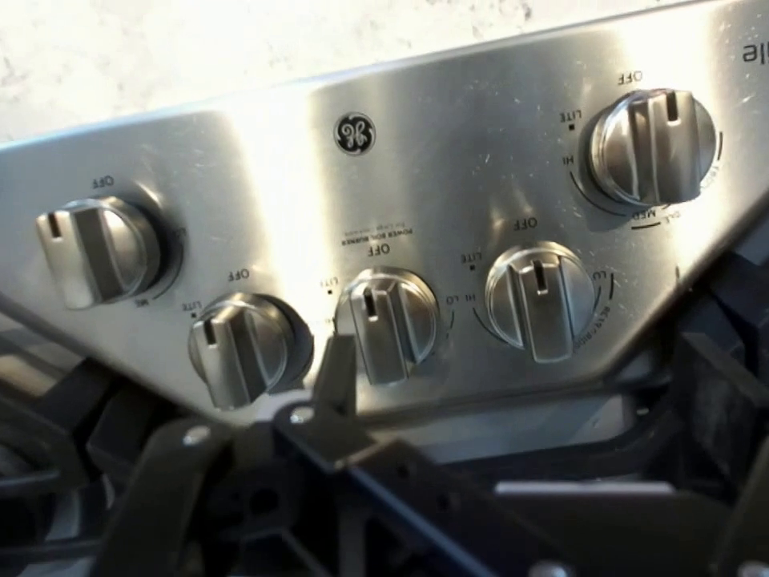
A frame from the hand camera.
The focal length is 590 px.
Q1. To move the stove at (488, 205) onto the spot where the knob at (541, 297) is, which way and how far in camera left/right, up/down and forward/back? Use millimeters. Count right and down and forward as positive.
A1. (16, 38, -28)

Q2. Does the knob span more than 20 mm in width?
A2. Yes.

